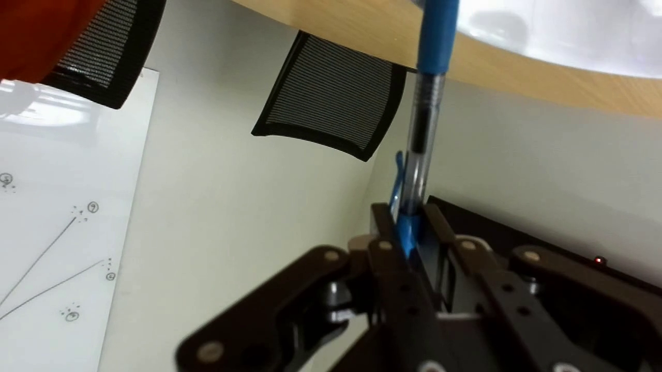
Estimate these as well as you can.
Input: please estimate depth for the point at (538, 250)
Measure in centimeters. Format: JSON
Output: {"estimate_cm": 12}
Input: Is the point at (259, 276) less than 260 centimeters out from the lens? Format: JSON
Output: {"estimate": true}
Input: The point at (259, 276) is how far from the point at (115, 315), in centimeters? Format: JSON
Output: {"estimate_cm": 63}
Input: Tell me the distance from the camera to the point at (391, 130). Measure in centimeters. Format: JSON
Output: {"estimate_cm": 204}
Input: distance from the point at (59, 146) to the point at (184, 41), in centimeters? Format: JSON
Output: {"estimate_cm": 54}
Input: Tell me the distance from the viewpoint to the point at (59, 146). Measure in centimeters. Format: JSON
Output: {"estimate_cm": 123}
